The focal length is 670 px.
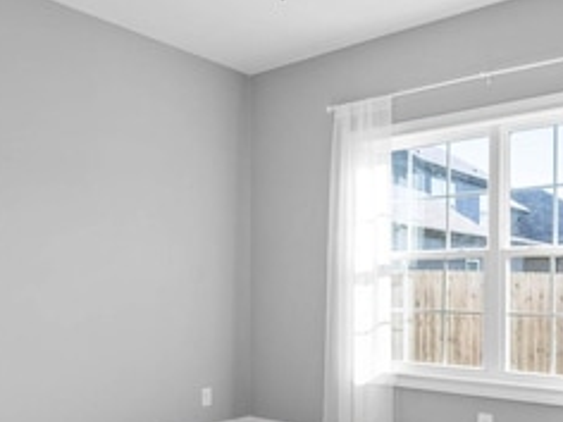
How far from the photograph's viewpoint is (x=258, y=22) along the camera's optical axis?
4.31 metres

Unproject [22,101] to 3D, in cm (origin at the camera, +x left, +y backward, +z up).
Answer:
(143, -383, 59)

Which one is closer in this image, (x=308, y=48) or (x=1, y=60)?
(x=1, y=60)

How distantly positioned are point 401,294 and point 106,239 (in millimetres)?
1894

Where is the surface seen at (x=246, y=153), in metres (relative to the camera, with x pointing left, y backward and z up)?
(0.26, -5.19, 0.42)

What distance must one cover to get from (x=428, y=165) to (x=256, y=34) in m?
1.40

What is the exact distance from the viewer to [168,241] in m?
4.56

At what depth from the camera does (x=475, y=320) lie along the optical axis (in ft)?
13.1

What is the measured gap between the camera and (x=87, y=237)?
13.4ft

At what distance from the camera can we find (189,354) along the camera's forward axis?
463cm

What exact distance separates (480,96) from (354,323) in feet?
5.17

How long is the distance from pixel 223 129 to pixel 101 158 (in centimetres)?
112

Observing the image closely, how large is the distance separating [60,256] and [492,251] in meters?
2.53

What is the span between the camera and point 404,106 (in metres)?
4.38

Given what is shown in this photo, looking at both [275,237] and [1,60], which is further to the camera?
[275,237]

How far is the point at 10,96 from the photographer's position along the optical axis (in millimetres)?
3775

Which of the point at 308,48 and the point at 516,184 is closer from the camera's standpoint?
the point at 516,184

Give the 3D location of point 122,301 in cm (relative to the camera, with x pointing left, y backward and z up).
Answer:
(100, -424, -59)

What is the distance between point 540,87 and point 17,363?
3254 mm

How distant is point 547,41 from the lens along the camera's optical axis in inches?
148

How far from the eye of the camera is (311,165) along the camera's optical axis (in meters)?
4.81
